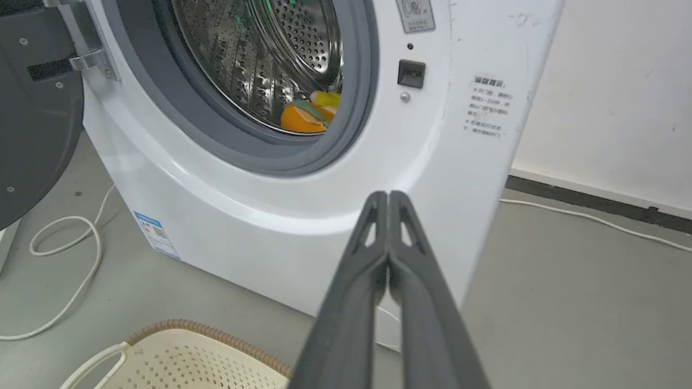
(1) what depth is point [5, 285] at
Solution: 73.9 centimetres
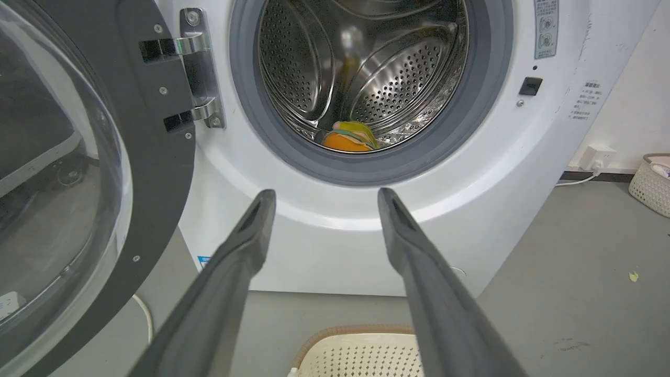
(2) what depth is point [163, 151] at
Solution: 27.9 centimetres
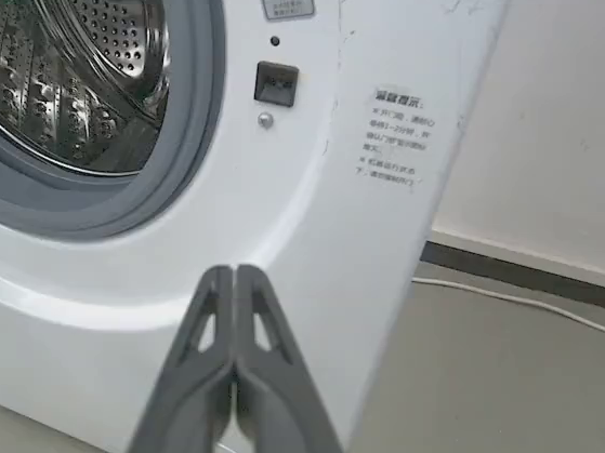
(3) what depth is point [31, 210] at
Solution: 40.1 centimetres
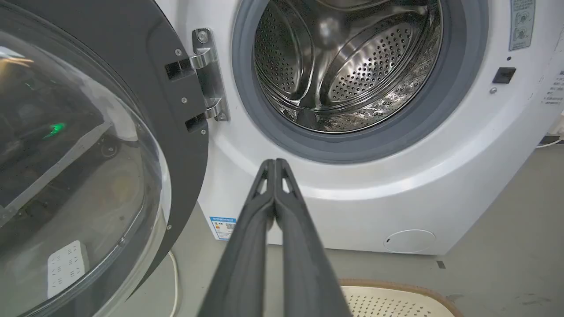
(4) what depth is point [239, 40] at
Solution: 29.1 centimetres
